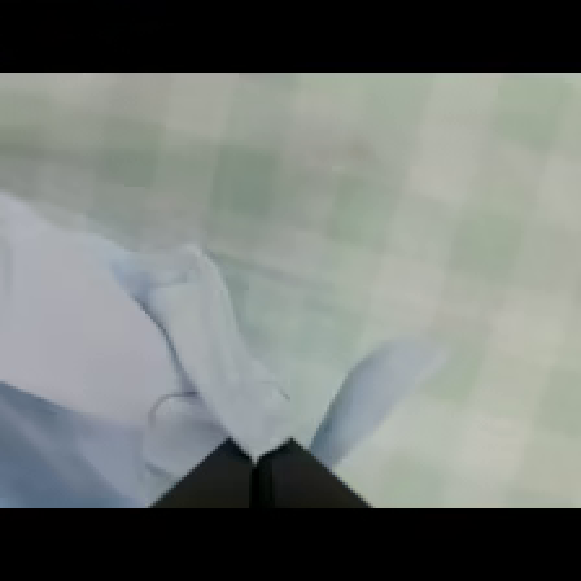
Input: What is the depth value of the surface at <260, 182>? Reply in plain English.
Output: Close to 37.5 cm.
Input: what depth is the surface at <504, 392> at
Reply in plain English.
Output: It's roughly 37.3 cm from the lens.
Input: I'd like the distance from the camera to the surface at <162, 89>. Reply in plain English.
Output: Its depth is about 37.4 cm.
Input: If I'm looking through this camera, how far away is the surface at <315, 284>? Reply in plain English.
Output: Estimated at 38.0 cm.
